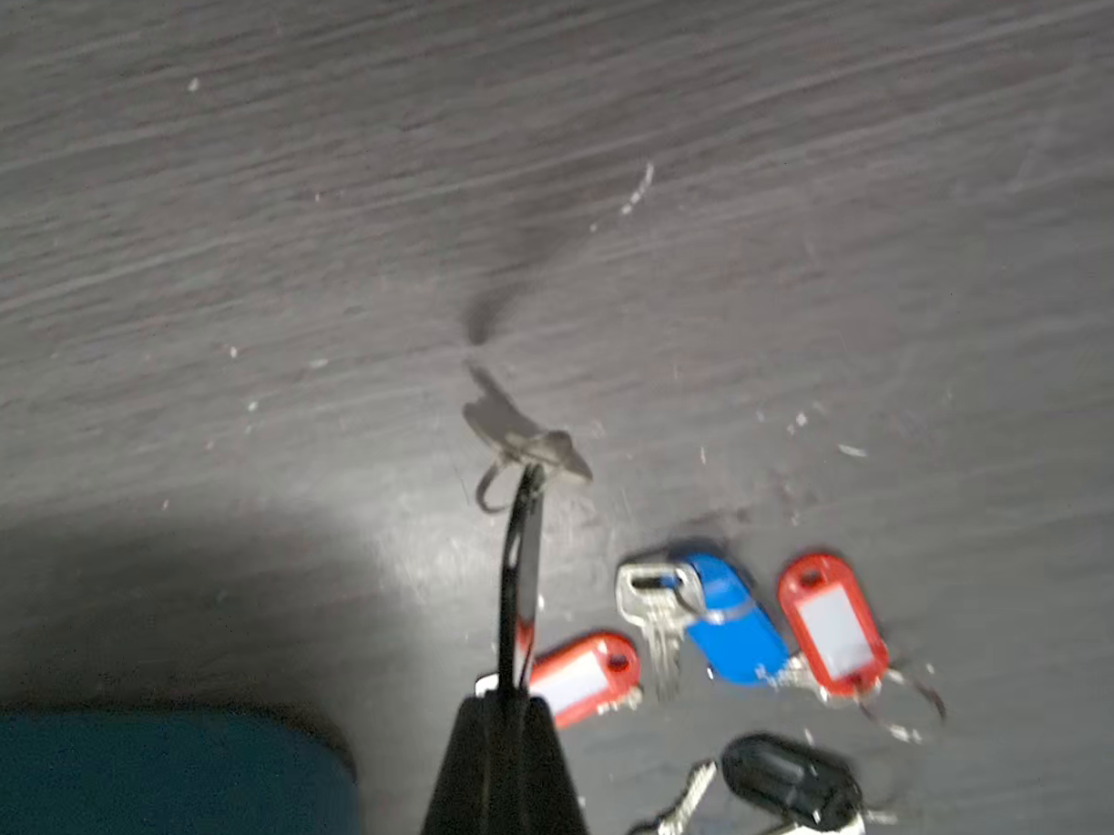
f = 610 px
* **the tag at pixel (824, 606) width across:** 2 cm
